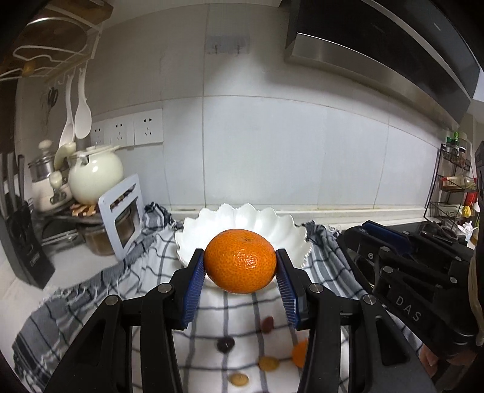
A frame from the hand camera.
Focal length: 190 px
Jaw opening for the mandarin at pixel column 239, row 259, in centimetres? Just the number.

4.2

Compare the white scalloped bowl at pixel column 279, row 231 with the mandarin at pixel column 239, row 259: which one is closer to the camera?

mandarin

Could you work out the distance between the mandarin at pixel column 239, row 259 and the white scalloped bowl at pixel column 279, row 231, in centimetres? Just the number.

37.7

